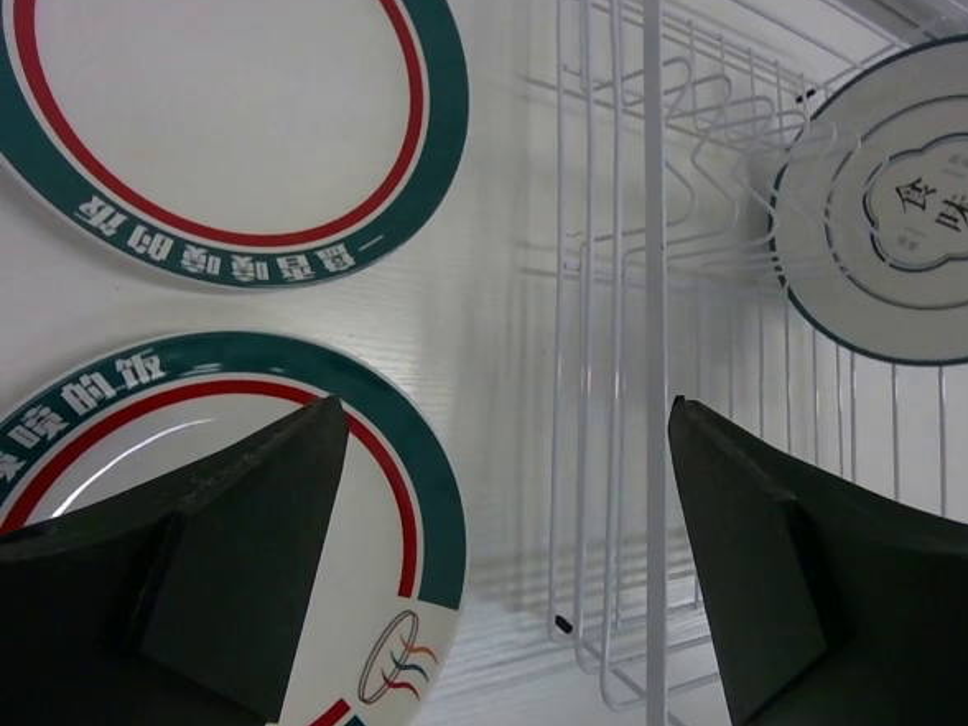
How far forward is the dish rack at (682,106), measured from the fingertips along where the gripper points? [centimetres] Write numbers in words.
thirty-one centimetres
Tell me the distance from the viewpoint to the rimmed plate at (924,232). [centimetres] Write numbers in words.
forty centimetres
What lateral correction lines the TCP up with the dish rack? [centimetres] Write numbers in words.
right eleven centimetres
How far left/right must the TCP travel to sit in line with the rimmed plate at (924,232)? [centimetres] Write numbers in words.
right twenty-five centimetres
